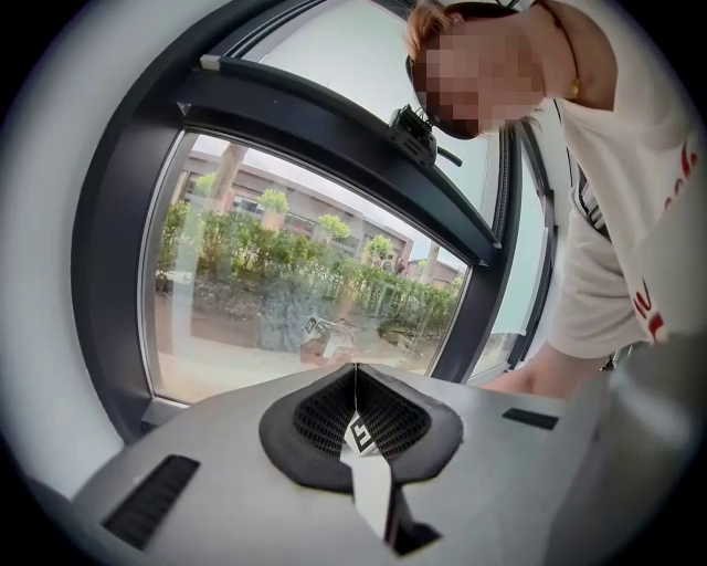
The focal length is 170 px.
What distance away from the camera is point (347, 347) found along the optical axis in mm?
412

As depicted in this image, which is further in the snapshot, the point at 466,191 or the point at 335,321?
the point at 466,191

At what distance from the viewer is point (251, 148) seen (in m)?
0.225

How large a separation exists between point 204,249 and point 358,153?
311 millimetres

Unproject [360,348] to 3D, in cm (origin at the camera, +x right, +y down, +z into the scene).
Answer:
(1.3, 19.0, 43.0)

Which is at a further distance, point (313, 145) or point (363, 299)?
point (363, 299)

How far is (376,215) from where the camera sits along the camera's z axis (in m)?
0.360

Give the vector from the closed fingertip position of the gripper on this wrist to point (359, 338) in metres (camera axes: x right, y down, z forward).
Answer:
(0.002, 0.104, 0.311)

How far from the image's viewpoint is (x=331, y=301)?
0.367 metres

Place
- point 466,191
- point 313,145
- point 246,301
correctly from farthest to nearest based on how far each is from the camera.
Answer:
1. point 466,191
2. point 246,301
3. point 313,145

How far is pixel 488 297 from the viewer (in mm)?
480

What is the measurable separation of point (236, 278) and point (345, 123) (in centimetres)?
32.5

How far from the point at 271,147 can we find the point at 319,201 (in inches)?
5.22

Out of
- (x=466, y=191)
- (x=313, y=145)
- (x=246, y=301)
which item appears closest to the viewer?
(x=313, y=145)

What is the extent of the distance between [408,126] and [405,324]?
470 millimetres

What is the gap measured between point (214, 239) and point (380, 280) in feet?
1.184

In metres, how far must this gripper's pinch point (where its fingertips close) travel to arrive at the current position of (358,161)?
0.267

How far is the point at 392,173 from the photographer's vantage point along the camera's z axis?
0.853 ft

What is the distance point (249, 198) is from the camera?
252 mm

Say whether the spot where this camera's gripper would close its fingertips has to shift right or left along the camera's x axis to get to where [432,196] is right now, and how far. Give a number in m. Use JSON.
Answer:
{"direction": "right", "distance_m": 0.152}

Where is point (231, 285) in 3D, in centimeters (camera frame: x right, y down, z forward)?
(-23.4, 1.4, 27.2)

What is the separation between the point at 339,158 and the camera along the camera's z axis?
23.1 cm

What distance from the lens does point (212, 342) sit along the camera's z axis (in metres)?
0.272

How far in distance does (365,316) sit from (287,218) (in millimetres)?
285

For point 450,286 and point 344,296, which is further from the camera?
point 450,286

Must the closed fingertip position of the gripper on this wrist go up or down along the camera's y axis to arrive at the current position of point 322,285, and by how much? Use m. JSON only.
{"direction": "up", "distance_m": 0.038}

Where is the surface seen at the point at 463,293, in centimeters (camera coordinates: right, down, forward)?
(40.1, 5.6, 55.8)
